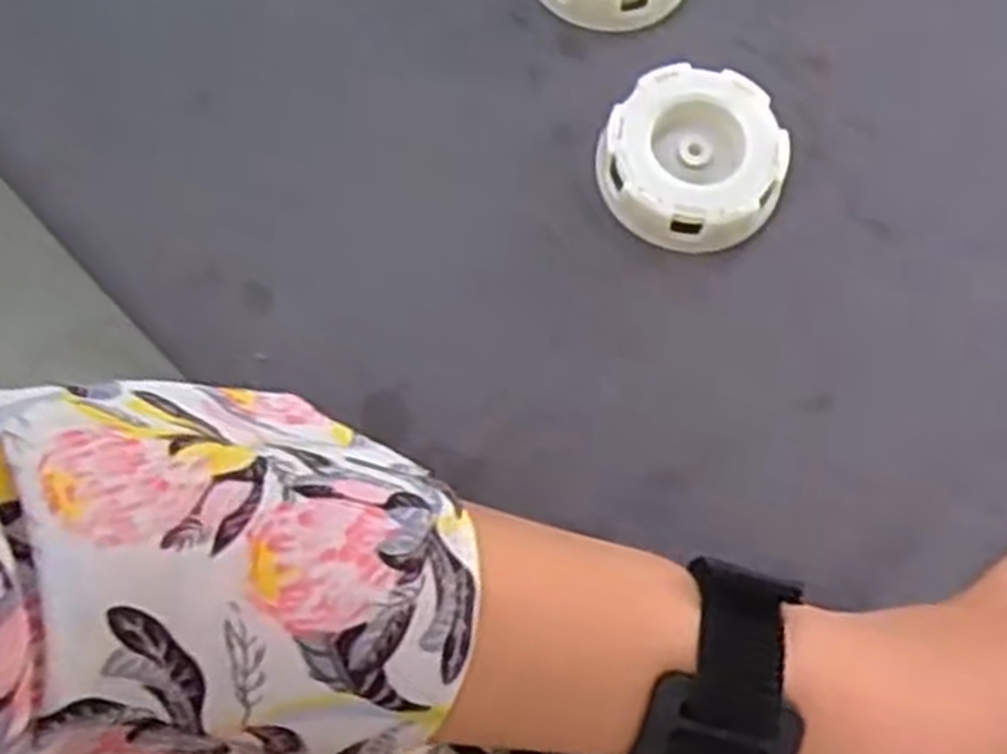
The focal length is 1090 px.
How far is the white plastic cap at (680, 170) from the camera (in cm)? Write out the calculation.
Endpoints: (595, 158), (790, 158)
True size ≈ 7.1 cm
Size in the image = 790 − 595 = 195 px
Depth = focal length × true size / size in the image = 1090 × 7.1 / 195 = 39.7 cm
